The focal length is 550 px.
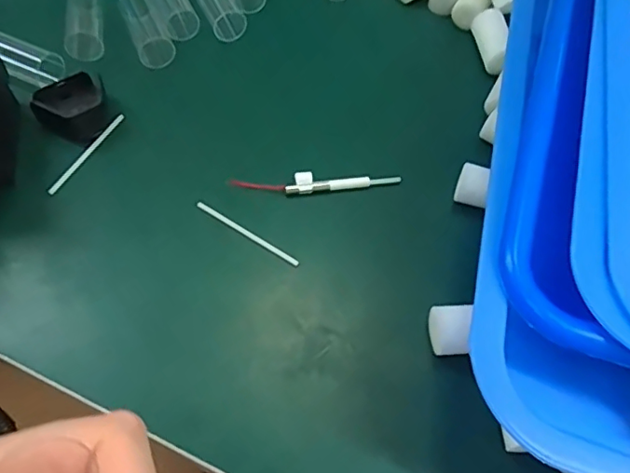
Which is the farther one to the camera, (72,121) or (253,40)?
(253,40)

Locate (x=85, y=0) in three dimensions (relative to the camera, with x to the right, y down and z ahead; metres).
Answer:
(-0.141, -0.145, 0.336)

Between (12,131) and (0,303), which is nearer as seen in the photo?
(0,303)

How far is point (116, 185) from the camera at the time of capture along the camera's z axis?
290mm

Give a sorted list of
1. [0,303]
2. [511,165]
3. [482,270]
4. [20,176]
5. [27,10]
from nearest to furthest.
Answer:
1. [482,270]
2. [511,165]
3. [0,303]
4. [20,176]
5. [27,10]

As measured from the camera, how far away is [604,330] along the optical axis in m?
0.19

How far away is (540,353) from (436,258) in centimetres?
7.4

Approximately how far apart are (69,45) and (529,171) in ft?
0.87

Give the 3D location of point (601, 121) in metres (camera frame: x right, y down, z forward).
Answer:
(0.118, -0.048, 0.227)

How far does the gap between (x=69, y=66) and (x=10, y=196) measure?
0.09 m

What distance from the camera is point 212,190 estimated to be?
0.931ft

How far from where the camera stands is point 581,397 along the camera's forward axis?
0.22 m

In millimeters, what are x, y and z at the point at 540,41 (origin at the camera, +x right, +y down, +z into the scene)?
(108, -93, 262)

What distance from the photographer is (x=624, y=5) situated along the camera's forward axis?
0.26 meters

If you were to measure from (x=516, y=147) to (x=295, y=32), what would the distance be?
192 millimetres

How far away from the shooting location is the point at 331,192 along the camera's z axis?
0.29 metres

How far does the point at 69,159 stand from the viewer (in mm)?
286

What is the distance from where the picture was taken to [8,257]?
262 millimetres

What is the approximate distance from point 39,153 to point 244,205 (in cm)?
11.3

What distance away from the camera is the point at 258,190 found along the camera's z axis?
0.938 feet

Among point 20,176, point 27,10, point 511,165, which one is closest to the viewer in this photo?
point 511,165

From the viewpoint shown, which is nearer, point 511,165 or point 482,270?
point 482,270

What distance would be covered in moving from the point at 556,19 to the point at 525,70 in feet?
0.11
